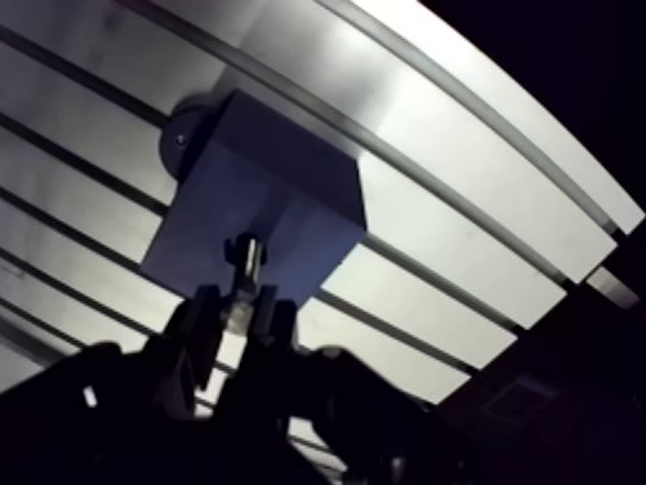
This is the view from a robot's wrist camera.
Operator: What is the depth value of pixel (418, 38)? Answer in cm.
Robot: It's about 22.3 cm away.
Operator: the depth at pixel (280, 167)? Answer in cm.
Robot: Approximately 19.9 cm.
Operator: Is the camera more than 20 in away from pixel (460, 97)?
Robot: no
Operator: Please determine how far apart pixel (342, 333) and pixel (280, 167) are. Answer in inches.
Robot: Estimated: 6.5 in.
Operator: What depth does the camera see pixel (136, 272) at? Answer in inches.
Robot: 12.0 in or so.
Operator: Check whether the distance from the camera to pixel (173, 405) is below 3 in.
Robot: no
